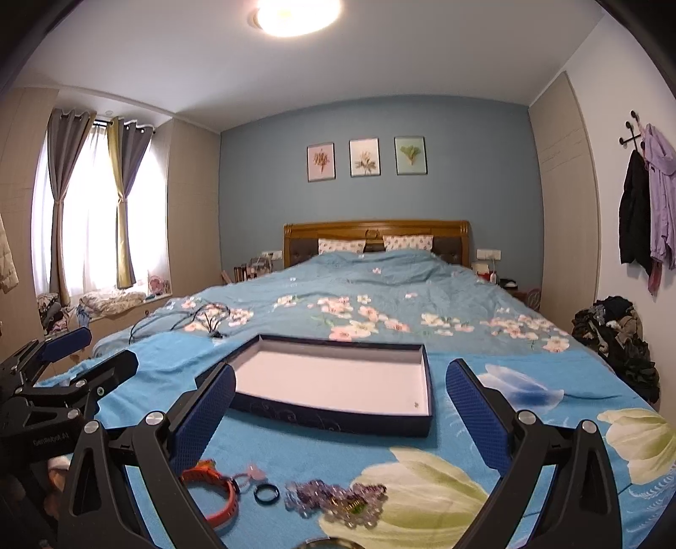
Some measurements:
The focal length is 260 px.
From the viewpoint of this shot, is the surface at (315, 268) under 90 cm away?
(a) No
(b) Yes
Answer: (a)
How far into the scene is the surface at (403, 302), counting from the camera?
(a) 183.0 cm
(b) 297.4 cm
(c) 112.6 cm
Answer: (c)
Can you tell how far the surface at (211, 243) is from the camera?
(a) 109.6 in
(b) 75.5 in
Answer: (a)
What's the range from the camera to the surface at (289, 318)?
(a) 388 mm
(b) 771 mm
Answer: (b)
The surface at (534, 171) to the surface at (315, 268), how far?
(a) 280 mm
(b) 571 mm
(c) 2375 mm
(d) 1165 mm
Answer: (c)
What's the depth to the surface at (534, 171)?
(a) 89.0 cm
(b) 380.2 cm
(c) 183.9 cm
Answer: (c)
